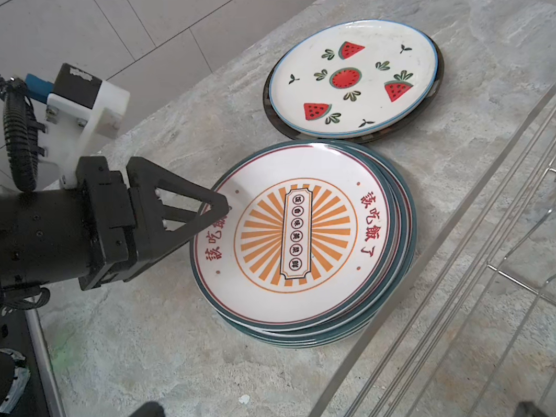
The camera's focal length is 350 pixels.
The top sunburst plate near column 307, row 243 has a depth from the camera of 0.32 m.
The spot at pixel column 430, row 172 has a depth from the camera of 0.35 m.
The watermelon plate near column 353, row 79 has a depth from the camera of 0.44 m.
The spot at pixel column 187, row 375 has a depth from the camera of 0.32 m.
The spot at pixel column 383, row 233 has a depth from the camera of 0.29 m.
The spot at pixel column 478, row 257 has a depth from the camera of 0.28 m.
